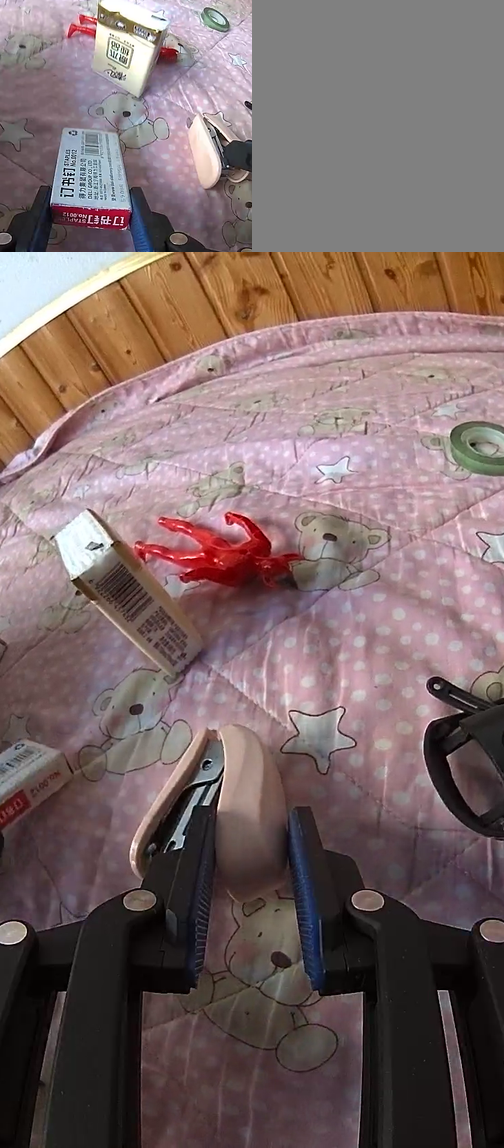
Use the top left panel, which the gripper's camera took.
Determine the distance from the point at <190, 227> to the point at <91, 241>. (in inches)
2.7 in.
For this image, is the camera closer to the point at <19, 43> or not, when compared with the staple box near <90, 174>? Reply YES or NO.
NO.
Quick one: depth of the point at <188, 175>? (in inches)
7.0 in.
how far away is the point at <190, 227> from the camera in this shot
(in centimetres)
15.4 cm.
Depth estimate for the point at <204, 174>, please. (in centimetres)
17.0 cm.
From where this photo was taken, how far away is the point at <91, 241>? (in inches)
5.3 in.
